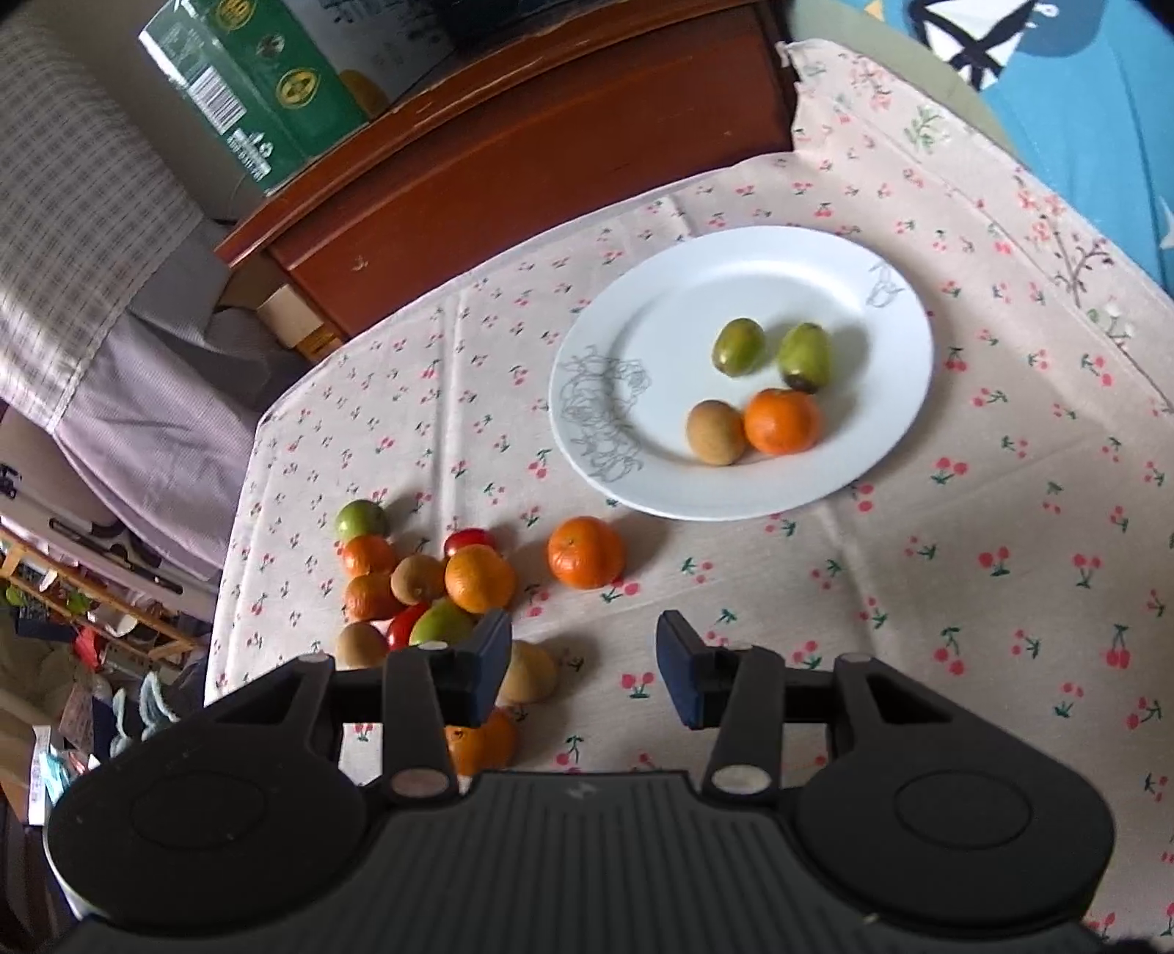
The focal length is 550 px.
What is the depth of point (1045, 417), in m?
0.177
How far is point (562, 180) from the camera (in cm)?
37.3
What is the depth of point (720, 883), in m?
0.041
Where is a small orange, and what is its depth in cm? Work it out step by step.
Position in the image: (782, 420)
Edge pixels: (782, 390), (782, 456)
Size in the image = 456 - 390 = 66 px
Real size ≈ 2.7 cm
Depth = focal length × real size / size in the image = 550 × 2.7 / 66 = 22.5 cm
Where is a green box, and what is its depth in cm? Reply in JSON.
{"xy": [250, 89], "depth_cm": 25.3}
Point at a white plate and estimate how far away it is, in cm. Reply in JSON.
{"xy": [808, 250], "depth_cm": 27.8}
